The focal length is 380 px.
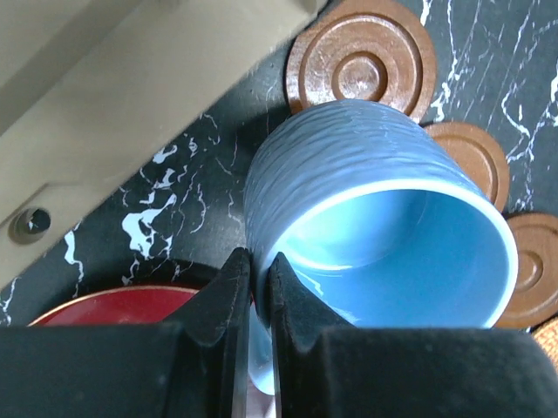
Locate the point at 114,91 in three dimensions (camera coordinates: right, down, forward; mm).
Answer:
(-42, -30, 94)

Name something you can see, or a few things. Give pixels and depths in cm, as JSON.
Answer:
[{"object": "end wooden coaster", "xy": [361, 57], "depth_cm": 26.9}, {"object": "light blue mug", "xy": [378, 219], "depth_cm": 18.5}, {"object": "tan case", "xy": [35, 131], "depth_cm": 9.3}]

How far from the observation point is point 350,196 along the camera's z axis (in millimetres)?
114

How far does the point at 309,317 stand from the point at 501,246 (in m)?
0.083

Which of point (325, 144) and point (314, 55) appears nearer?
point (325, 144)

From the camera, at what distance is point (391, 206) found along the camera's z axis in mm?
182

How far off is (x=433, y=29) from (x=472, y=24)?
0.030 m

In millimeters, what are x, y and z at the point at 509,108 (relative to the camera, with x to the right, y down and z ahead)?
(179, -78, 297)

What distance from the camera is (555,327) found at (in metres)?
0.352

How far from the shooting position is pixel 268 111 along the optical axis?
0.279m

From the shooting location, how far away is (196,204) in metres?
0.292

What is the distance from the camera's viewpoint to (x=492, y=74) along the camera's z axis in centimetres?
28.8

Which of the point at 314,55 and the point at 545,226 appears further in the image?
the point at 545,226

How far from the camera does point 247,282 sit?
0.107m

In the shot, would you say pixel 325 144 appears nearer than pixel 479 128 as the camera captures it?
Yes

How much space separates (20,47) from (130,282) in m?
0.258

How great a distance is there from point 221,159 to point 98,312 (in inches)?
5.94

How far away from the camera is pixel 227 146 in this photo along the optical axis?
28.3 cm
